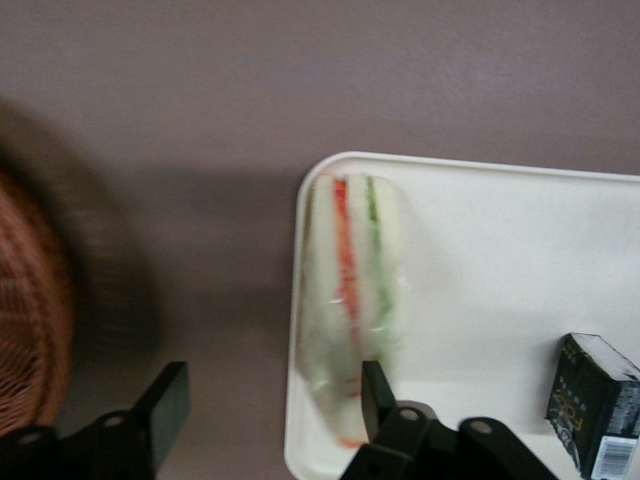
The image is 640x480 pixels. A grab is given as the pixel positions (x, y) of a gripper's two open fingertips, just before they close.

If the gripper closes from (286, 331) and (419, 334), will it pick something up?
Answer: Yes

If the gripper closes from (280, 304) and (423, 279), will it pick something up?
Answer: Yes

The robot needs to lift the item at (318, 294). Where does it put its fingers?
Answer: [[289, 305], [418, 323]]

